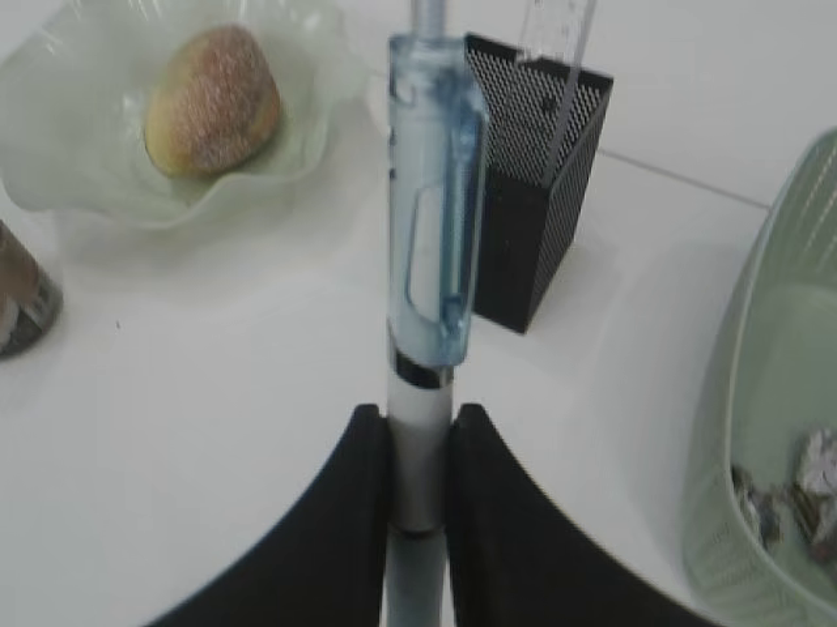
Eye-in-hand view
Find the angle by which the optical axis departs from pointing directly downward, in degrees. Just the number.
32
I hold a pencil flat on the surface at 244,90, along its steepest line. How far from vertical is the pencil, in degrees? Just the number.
20
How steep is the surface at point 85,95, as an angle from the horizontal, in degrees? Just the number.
53
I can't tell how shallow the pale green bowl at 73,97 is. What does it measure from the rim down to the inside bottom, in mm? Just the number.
51
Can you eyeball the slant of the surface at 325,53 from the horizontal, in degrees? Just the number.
48
